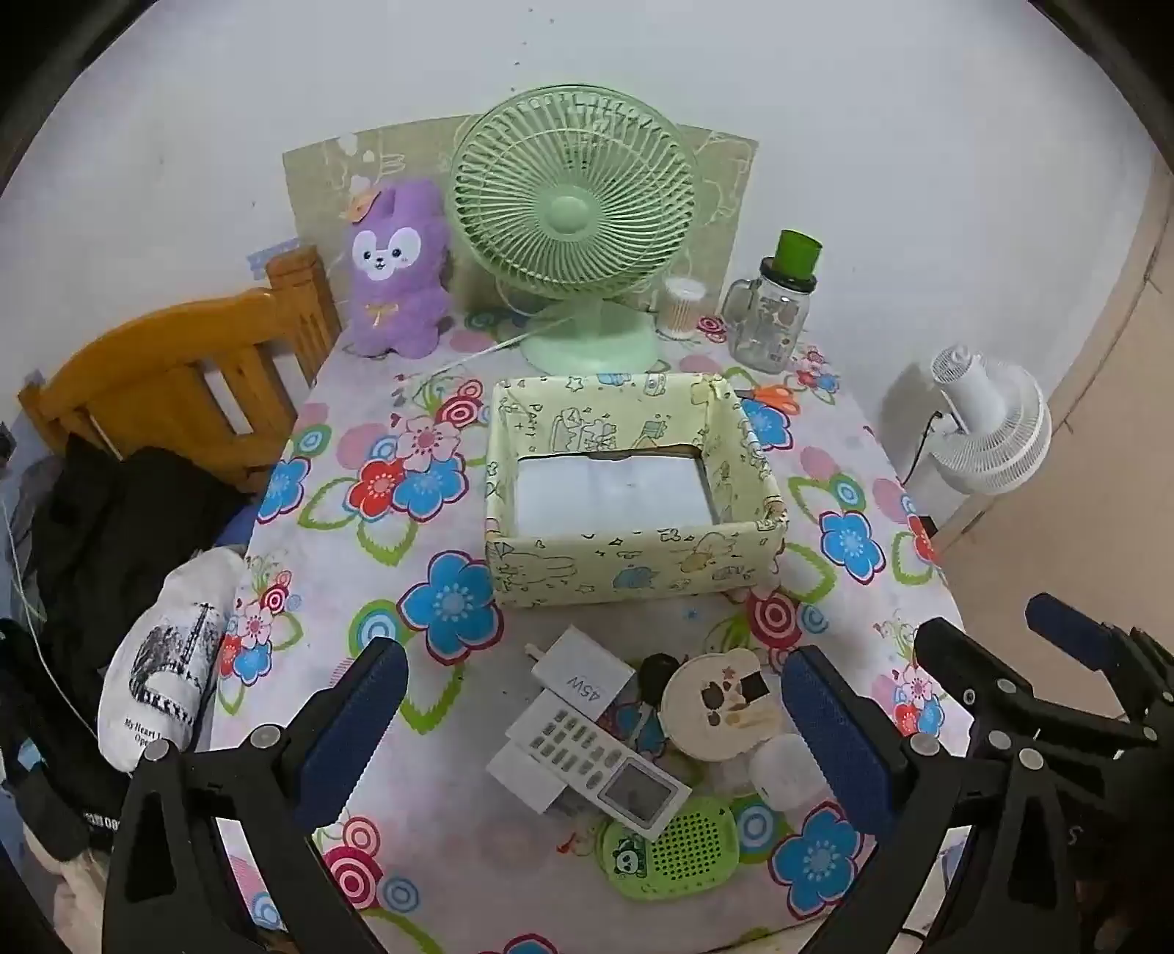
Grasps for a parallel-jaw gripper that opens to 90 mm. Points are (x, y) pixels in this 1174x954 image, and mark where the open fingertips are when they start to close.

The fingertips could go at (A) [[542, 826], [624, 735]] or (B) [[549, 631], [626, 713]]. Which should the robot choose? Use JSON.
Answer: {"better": "A", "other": "blocked"}

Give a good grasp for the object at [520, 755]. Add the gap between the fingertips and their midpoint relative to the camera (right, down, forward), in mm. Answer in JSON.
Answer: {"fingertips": [[540, 826], [618, 729]], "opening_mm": 86, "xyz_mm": [-8, 175, 261]}

